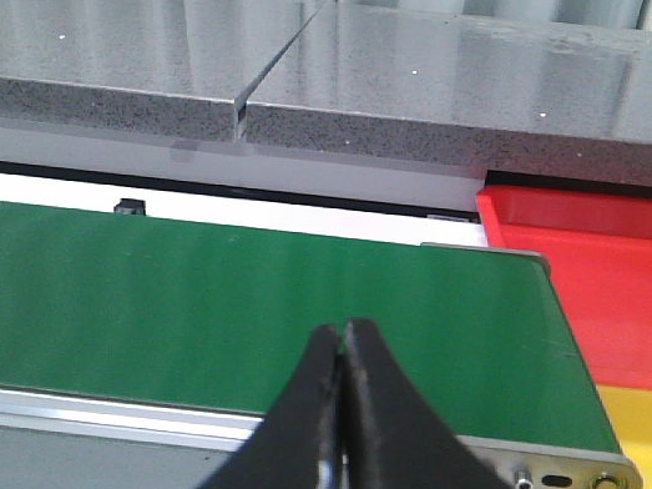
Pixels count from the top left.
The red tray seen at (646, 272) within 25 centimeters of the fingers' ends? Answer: no
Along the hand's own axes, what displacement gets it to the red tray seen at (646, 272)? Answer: 24.3 centimeters to the right / 15.2 centimeters down / 33.8 centimeters forward
